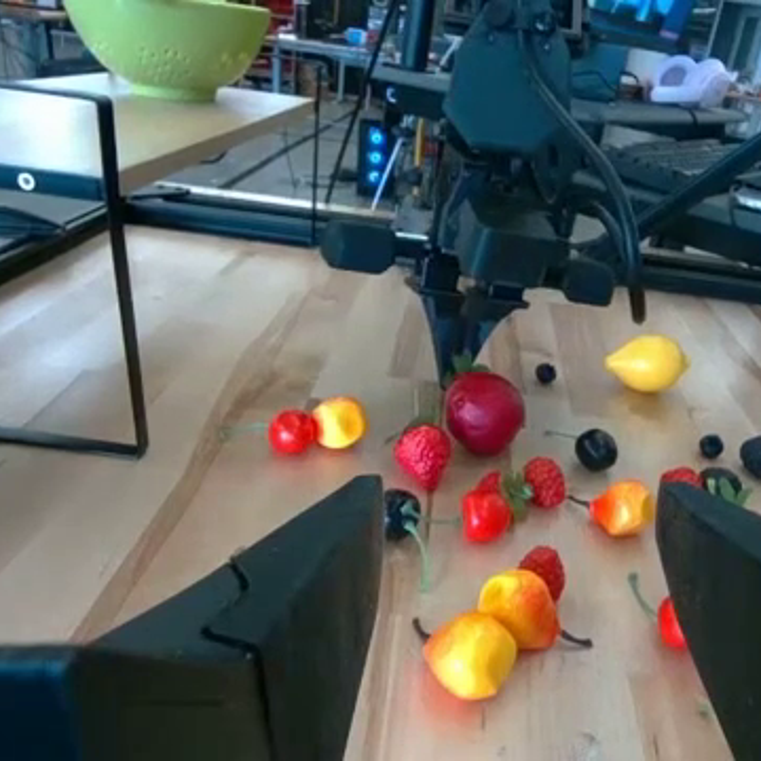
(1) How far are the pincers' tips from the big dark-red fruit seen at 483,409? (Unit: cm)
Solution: 30.6 centimetres.
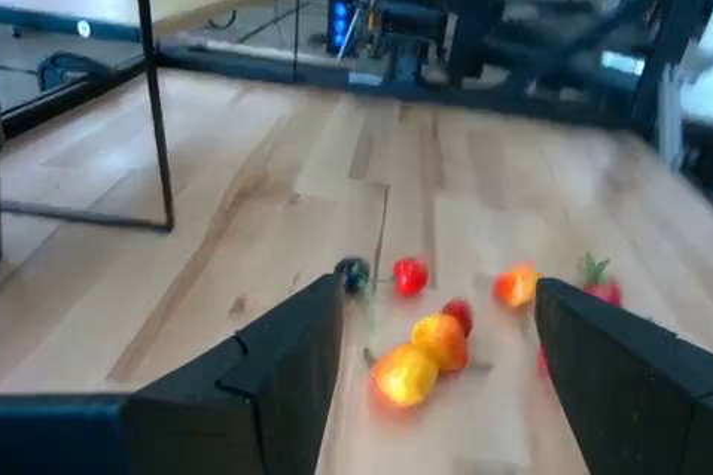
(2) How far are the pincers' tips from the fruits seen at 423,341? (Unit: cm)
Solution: 17.0 centimetres.
